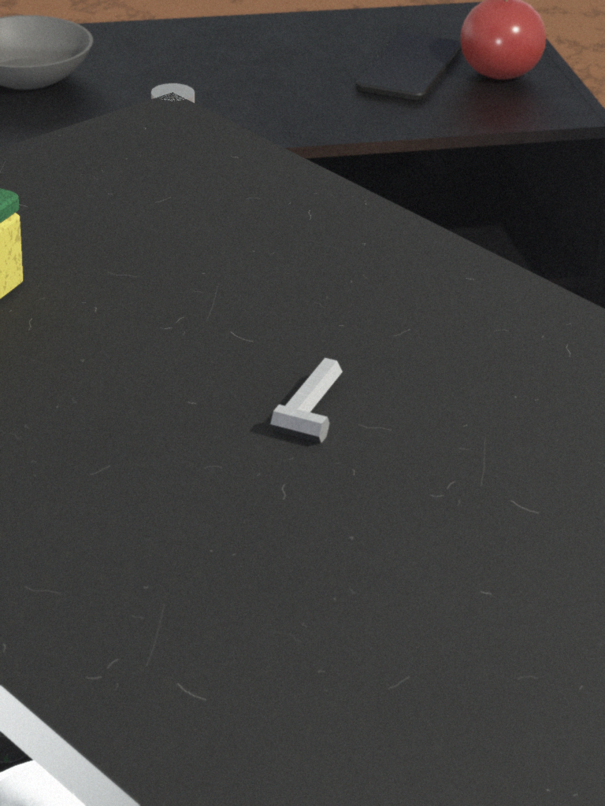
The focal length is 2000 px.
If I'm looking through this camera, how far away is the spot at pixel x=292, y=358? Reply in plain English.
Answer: The distance from the camera to the spot at pixel x=292, y=358 comes out to 596 millimetres.
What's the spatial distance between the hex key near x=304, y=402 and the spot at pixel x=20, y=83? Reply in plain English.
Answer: In the real scene, the hex key near x=304, y=402 and the spot at pixel x=20, y=83 are separated by 1347 millimetres, point to point.
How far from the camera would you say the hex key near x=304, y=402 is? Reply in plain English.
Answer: The camera is separated from the hex key near x=304, y=402 by 564 millimetres.
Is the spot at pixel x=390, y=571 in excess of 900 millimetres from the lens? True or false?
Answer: False
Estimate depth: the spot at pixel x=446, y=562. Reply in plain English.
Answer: The spot at pixel x=446, y=562 is at a depth of 513 millimetres.
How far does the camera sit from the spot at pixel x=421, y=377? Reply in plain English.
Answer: The range from the camera to the spot at pixel x=421, y=377 is 589 millimetres.
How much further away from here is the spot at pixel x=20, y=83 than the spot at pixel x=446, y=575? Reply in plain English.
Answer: How much farther the spot at pixel x=20, y=83 is than the spot at pixel x=446, y=575 from the camera: 1344 millimetres.
